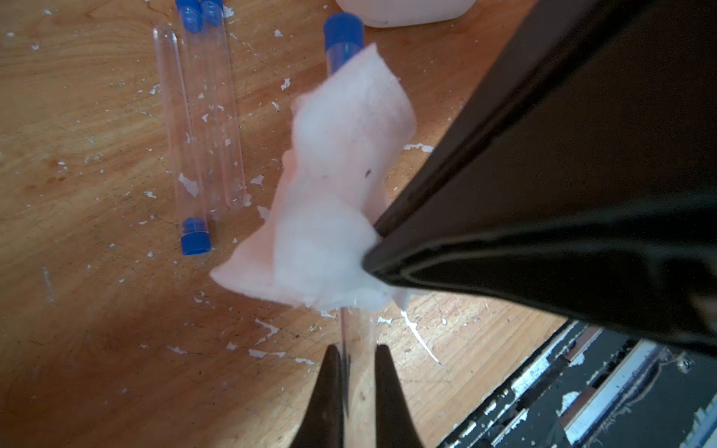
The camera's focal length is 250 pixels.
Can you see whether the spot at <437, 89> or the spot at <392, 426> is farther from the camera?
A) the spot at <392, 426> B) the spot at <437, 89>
B
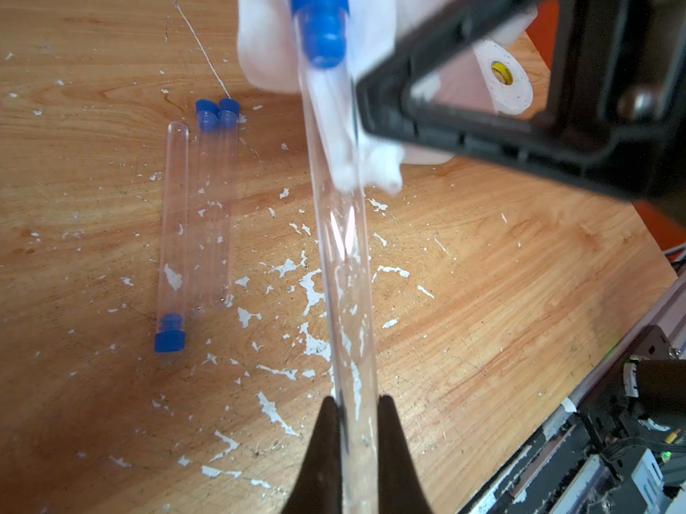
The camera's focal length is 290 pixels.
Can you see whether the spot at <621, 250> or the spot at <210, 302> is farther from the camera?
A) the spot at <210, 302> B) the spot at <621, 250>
B
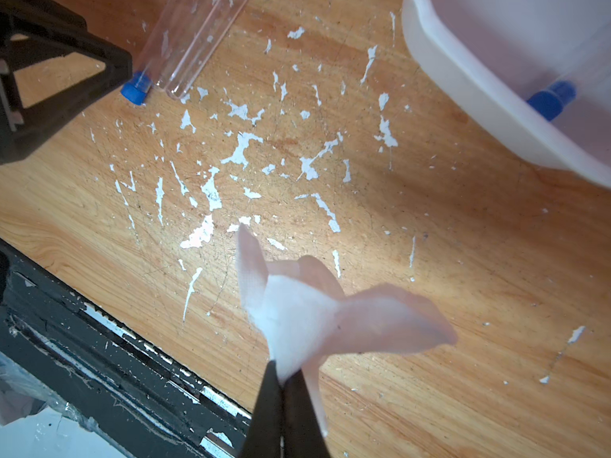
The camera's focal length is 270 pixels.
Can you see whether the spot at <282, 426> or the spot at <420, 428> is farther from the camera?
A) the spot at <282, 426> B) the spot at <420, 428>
B
